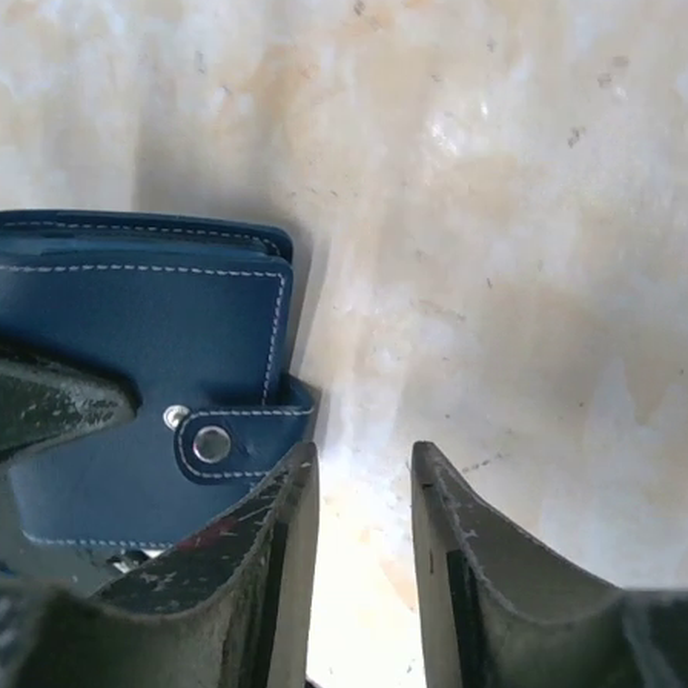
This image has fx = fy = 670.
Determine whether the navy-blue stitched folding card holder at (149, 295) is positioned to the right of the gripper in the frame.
No.
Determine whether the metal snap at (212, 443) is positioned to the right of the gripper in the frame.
No.
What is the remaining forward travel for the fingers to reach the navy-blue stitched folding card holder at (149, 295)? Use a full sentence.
Projected onto the approach axis, the distance from the fingertips to the navy-blue stitched folding card holder at (149, 295) comes to 3.5 centimetres.
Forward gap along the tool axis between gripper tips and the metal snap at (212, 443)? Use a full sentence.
The remaining forward travel before the fingers are even with the metal snap at (212, 443) is 1.9 centimetres.
